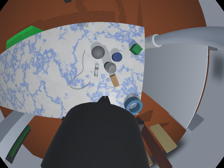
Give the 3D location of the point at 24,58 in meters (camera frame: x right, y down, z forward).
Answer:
(-0.617, -0.179, 0.327)

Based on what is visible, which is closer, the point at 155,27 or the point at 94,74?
the point at 94,74

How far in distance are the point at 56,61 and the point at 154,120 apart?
7.447 ft

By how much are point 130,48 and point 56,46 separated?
1.384ft

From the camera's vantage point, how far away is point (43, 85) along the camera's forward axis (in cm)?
41.2

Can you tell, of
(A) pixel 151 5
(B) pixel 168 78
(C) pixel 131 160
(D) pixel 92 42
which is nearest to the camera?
(C) pixel 131 160

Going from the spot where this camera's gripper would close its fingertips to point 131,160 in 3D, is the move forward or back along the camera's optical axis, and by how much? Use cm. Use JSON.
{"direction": "back", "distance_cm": 10.4}

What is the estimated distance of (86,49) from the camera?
402mm

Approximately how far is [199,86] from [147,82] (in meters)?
0.637

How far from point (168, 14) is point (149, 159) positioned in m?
2.822

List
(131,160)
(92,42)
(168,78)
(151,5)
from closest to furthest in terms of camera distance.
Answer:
(131,160) → (92,42) → (168,78) → (151,5)

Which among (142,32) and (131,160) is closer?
(131,160)

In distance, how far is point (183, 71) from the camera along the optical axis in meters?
0.423

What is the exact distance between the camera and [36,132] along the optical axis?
141.2 centimetres

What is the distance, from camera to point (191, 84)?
1.198 ft

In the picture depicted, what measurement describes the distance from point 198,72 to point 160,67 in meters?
0.393

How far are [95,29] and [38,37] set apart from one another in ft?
1.236

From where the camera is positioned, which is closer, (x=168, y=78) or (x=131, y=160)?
(x=131, y=160)

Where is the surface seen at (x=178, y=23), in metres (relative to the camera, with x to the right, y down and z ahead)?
(1.582, -1.440, 1.141)

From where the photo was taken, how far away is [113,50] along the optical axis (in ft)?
1.396

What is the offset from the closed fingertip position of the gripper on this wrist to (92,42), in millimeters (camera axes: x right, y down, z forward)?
(-91, -246, 268)

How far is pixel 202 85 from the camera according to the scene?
0.271 metres

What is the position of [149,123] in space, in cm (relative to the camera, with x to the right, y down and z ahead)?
(94.2, 99.5, 178.9)

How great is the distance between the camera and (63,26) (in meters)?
0.336

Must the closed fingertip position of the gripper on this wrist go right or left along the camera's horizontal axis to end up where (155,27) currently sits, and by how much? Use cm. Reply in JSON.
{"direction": "right", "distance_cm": 82.5}

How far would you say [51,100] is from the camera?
45.0cm

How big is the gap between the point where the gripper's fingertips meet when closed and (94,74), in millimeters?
326
